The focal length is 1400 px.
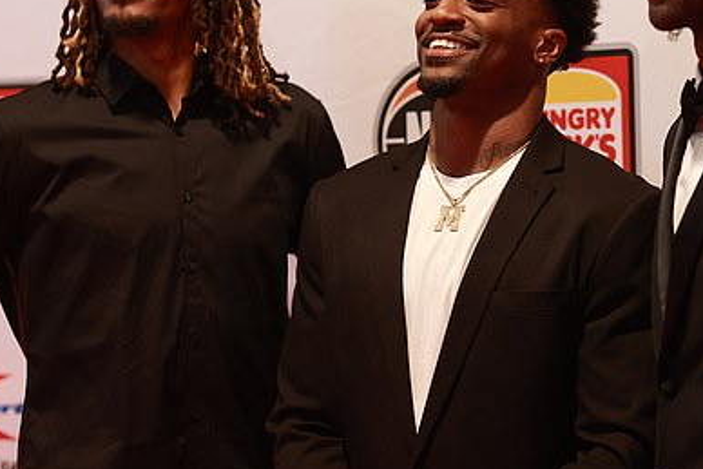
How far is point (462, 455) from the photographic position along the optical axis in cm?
232

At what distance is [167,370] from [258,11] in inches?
31.6

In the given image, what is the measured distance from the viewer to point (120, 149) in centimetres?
270

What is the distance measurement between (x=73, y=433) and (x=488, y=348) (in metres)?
0.85

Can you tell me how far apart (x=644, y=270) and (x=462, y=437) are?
41 cm

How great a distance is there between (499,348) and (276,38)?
137 cm

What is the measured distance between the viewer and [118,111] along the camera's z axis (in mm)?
2748

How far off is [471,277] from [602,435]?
337mm

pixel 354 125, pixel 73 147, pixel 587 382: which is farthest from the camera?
pixel 354 125

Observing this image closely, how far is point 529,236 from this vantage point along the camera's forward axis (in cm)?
236

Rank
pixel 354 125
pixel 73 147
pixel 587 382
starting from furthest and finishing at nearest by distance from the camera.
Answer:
pixel 354 125 > pixel 73 147 > pixel 587 382

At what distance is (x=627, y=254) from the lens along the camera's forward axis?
2.30 m

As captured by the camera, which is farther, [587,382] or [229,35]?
[229,35]

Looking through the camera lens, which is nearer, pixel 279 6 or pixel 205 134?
pixel 205 134

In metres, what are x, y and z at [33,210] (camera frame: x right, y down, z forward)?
(-0.60, -0.05, 2.70)

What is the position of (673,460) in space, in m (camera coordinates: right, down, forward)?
(0.47, 0.33, 2.01)

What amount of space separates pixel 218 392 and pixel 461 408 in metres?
0.55

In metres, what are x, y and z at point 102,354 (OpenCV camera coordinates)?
(-0.47, 0.22, 2.66)

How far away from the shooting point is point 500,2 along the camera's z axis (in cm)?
252

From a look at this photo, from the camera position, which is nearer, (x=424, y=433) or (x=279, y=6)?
(x=424, y=433)

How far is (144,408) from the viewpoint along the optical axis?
265cm

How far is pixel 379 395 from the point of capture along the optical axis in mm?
2380

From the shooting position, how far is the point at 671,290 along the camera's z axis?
6.55ft
